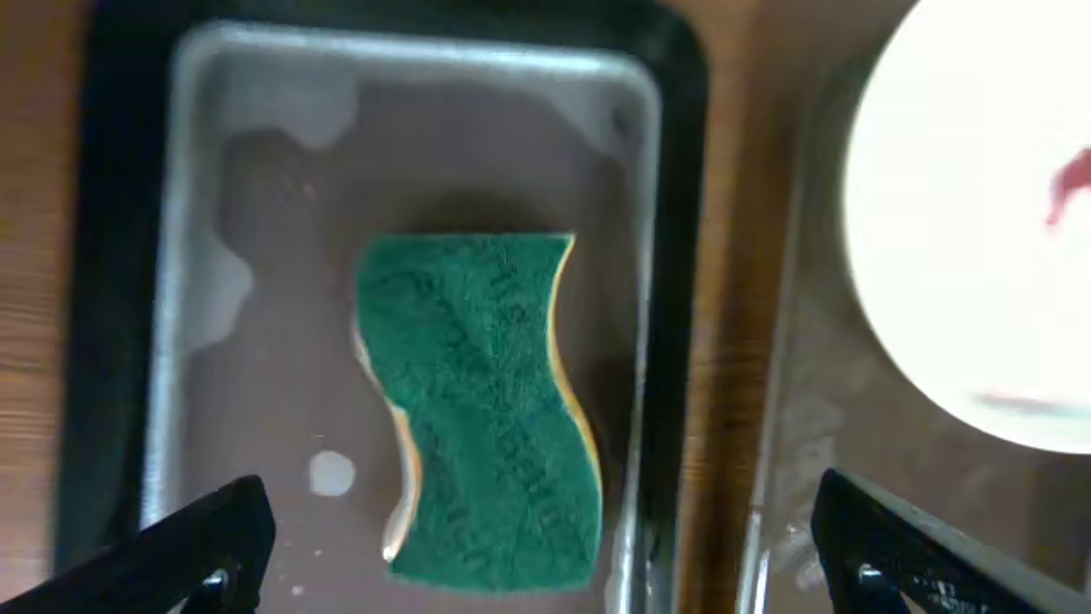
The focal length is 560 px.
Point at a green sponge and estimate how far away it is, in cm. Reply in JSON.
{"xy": [498, 510], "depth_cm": 17.9}
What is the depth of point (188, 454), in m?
0.203
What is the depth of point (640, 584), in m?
0.212
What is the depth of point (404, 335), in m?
0.180
